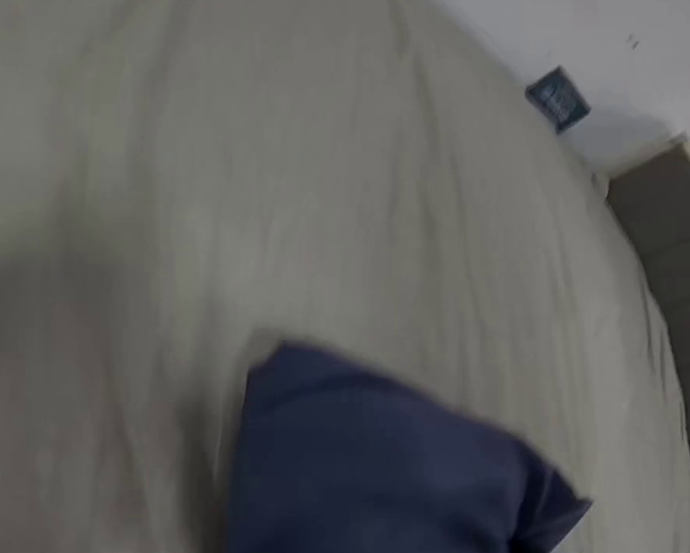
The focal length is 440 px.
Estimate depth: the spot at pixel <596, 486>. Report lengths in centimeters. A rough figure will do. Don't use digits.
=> Thirty-six centimetres
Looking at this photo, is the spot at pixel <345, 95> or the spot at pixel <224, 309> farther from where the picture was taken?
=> The spot at pixel <345, 95>
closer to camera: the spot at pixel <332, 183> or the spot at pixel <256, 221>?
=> The spot at pixel <256, 221>
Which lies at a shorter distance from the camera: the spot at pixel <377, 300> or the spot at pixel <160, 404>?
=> The spot at pixel <160, 404>
